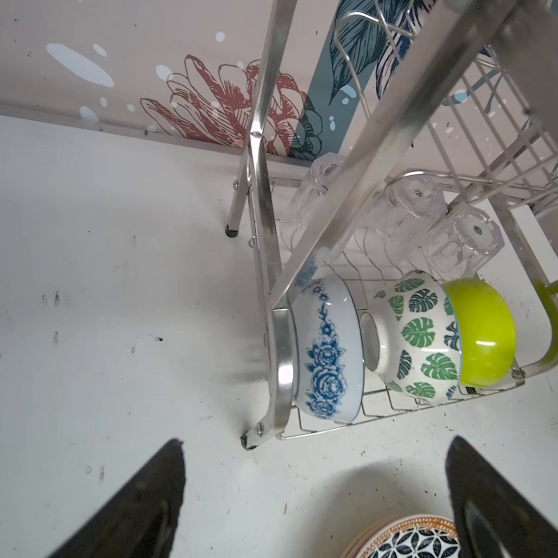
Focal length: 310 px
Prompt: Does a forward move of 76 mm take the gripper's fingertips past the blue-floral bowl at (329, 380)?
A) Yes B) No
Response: B

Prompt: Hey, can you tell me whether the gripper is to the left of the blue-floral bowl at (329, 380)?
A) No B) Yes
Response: B

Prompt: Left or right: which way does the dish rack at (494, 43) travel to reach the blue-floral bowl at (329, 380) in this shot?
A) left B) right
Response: A

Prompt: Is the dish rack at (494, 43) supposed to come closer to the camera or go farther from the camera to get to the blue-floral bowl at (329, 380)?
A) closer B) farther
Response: B

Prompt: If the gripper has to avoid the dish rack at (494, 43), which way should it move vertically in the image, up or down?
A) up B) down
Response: B

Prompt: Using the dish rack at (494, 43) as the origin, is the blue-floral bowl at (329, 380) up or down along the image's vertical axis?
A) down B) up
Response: A

